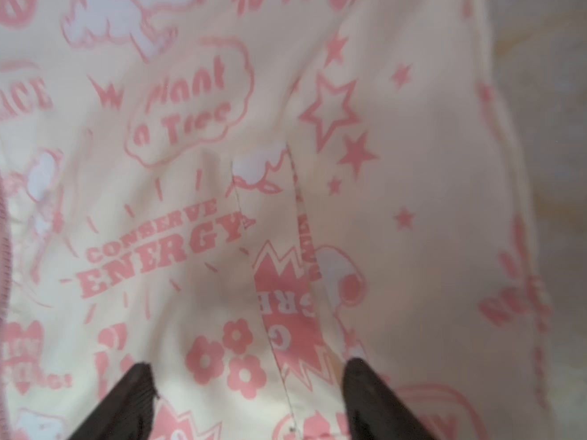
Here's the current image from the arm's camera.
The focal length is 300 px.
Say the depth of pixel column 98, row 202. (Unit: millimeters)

Maybe 113 mm.

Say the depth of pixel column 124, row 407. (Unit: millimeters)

Maybe 69 mm.

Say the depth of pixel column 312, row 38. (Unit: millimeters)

Maybe 107 mm.

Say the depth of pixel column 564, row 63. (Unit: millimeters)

Maybe 114 mm.

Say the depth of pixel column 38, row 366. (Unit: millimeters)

Maybe 123 mm.

